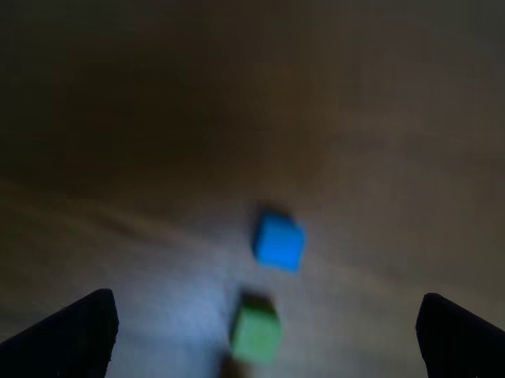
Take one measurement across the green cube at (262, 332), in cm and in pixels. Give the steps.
Actual size ≈ 2.8 cm
Endpoints: (234, 328), (280, 336)
Apparent size = √((280 − 234)² + (336 − 328)²) = 47 px
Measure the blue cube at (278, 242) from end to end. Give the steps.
Actual size ≈ 3.1 cm
Endpoints: (274, 265), (284, 216)
Apparent size = √((284 − 274)² + (265 − 216)²) = 50 px
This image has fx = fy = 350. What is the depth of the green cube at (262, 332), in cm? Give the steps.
Depth = focal length × actual size ÷ apparent size = 350 × 2.8 ÷ 47 = 20.9 cm
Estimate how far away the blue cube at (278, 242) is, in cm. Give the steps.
Depth = focal length × actual size ÷ apparent size = 350 × 3.1 ÷ 50 = 21.7 cm
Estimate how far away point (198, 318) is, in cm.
22.5
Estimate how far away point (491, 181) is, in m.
0.270
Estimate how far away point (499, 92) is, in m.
0.272
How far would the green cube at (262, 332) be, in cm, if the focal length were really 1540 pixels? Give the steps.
Depth = focal length × actual size ÷ apparent size = 1540 × 2.8 ÷ 47 = 91.7 cm
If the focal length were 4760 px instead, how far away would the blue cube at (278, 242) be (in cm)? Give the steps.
Depth = focal length × actual size ÷ apparent size = 4760 × 3.1 ÷ 50 = 295.1 cm
